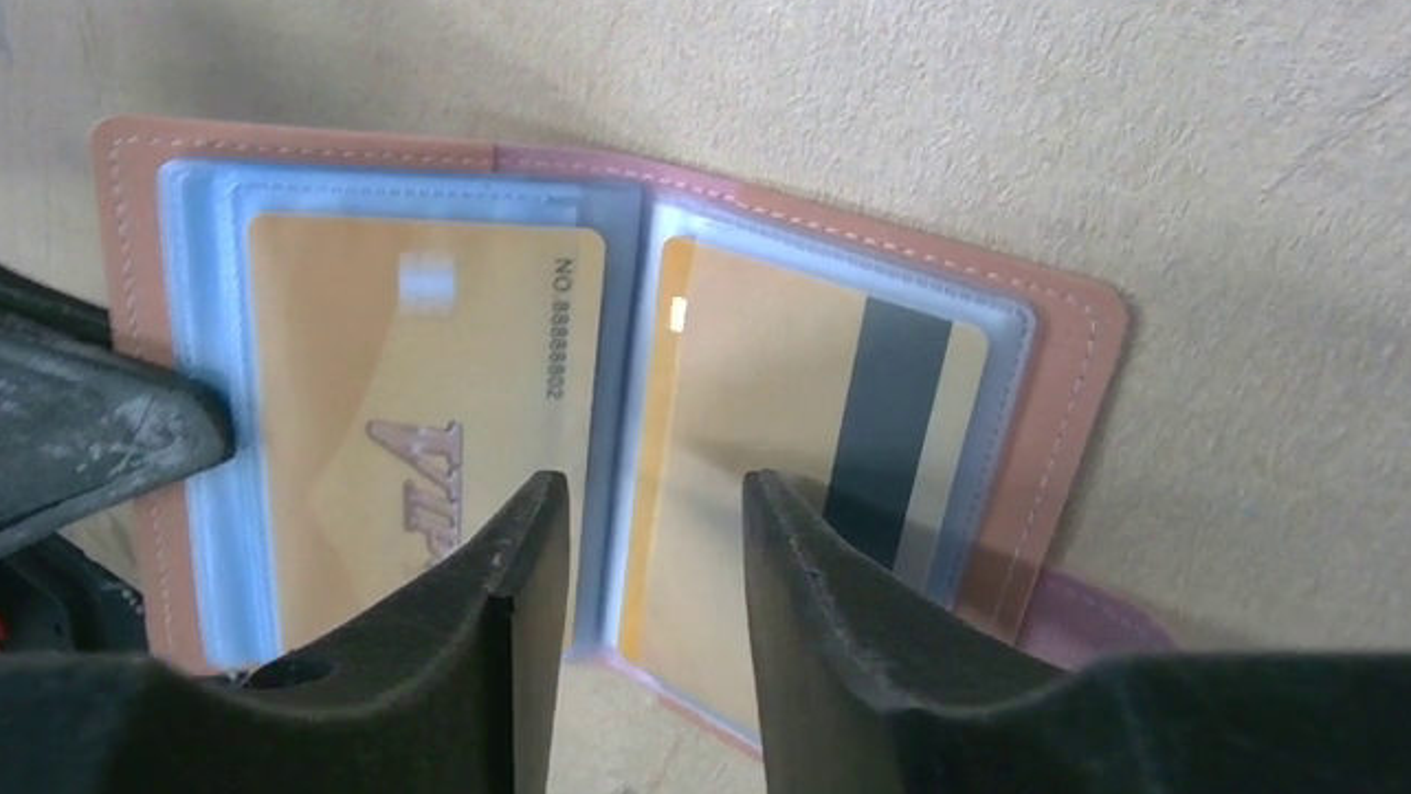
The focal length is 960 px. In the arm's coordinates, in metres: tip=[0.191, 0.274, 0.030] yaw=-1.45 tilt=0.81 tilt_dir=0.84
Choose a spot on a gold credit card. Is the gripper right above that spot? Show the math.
Gold credit card: pixel (429, 320)
Spot straight below the gripper: (711, 456)
Error right in the picture ≈ -0.033 m
Error up in the picture ≈ 0.025 m
Picture right, in the arm's axes = (cos(yaw), sin(yaw)) = (cos(-1.45), sin(-1.45)) = (0.121, -0.993)
Picture up, in the arm's axes = (-sin(yaw), cos(yaw)) = (0.993, 0.121)
Move = error right × picture right + error up × picture up = -0.033 × (0.121, -0.993) + 0.025 × (0.993, 0.121) = (0.021, 0.036) m
Goal = tip + move = (0.191, 0.274) + (0.021, 0.036) = (0.212, 0.310) m
Length of the move = √(0.021² + 0.036²) = 0.042 m
Lined up (within 0.02 m)? 0.042 ≥ 0.02, so no
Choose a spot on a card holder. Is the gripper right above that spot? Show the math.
Card holder: pixel (823, 344)
Spot straight below the gripper: (711, 456)
Error right in the picture ≈ 0.020 m
Error up in the picture ≈ 0.023 m
Picture right, in the arm's axes = (cos(yaw), sin(yaw)) = (cos(-1.45), sin(-1.45)) = (0.121, -0.993)
Picture up, in the arm's axes = (-sin(yaw), cos(yaw)) = (0.993, 0.121)
Move = error right × picture right + error up × picture up = 0.020 × (0.121, -0.993) + 0.023 × (0.993, 0.121) = (0.025, -0.017) m
Goal = tip + move = (0.191, 0.274) + (0.025, -0.017) = (0.216, 0.257) m
Length of the move = √(0.025² + (-0.017)²) = 0.030 m
Lined up (within 0.02 m)? 0.030 ≥ 0.02, so no
